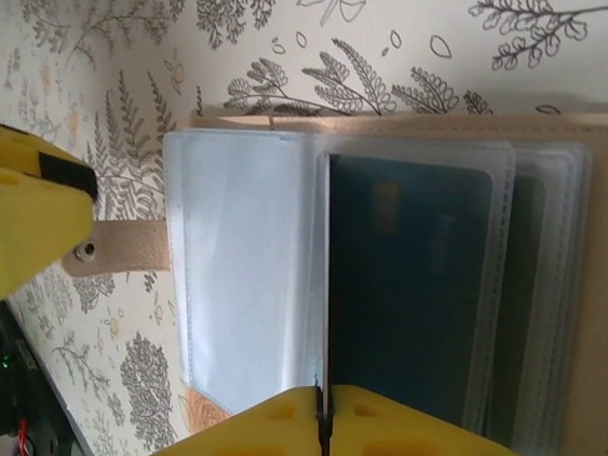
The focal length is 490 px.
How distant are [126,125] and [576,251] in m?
0.206

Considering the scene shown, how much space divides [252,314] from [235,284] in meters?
0.012

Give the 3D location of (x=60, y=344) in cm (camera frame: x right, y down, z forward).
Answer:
(-16.8, 8.0, 34.0)

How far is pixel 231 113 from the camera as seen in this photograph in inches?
6.70

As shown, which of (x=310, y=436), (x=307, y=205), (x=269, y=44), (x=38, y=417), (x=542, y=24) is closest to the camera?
(x=310, y=436)

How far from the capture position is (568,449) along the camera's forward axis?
0.093m

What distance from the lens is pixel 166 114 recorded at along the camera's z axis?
205 mm

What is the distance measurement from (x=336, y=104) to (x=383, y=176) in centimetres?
3.6

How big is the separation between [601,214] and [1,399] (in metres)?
0.429

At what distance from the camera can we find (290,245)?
137mm

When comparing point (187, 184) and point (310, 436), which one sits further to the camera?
point (187, 184)

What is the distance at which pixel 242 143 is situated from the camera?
5.82 inches

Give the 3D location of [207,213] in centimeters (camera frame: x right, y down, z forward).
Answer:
(-3.2, -0.5, 16.3)

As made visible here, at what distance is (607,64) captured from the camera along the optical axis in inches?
3.33

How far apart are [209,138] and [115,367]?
0.169 metres

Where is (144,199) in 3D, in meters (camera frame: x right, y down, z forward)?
(-0.073, -0.013, 0.226)

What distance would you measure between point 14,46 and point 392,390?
397 millimetres

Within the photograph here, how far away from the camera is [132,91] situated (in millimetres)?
226

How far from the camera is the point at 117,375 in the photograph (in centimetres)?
26.7

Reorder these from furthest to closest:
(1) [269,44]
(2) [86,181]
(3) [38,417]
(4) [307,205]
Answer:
(3) [38,417]
(2) [86,181]
(1) [269,44]
(4) [307,205]

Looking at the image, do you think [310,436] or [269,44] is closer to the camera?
[310,436]

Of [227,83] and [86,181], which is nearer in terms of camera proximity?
[227,83]

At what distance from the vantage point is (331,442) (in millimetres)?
68
